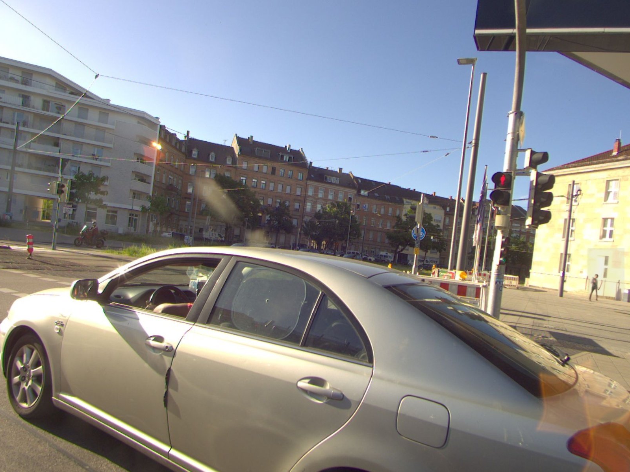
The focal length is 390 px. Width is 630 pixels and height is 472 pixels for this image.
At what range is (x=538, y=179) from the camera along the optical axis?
6063 millimetres

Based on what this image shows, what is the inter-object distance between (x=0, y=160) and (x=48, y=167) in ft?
18.1

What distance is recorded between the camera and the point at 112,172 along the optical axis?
58585mm

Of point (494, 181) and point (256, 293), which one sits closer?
point (256, 293)

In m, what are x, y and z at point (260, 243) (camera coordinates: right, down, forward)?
(-10.29, 1.34, 72.27)

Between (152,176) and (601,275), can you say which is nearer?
(601,275)

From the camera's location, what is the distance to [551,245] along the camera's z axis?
42.5 m

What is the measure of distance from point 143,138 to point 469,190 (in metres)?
57.4

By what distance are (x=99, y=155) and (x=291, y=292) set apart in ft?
230

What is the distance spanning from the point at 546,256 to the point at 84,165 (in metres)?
62.3

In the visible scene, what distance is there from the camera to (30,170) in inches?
2174

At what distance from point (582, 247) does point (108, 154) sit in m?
62.4

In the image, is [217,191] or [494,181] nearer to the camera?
[494,181]

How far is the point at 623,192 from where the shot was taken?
3689cm

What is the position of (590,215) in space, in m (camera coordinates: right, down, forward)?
(27.06, -1.93, 39.22)

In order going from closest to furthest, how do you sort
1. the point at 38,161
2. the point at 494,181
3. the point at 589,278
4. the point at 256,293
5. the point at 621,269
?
the point at 256,293, the point at 494,181, the point at 621,269, the point at 589,278, the point at 38,161

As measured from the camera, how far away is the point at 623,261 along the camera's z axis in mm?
36132

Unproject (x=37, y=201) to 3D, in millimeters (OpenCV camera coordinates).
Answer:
(-44242, -5183, 60484)

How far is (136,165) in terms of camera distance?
197 feet

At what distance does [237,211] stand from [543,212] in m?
59.3

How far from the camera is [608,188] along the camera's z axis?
3861 centimetres

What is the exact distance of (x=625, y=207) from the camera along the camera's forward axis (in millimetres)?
36528

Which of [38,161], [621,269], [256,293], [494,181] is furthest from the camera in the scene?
[38,161]
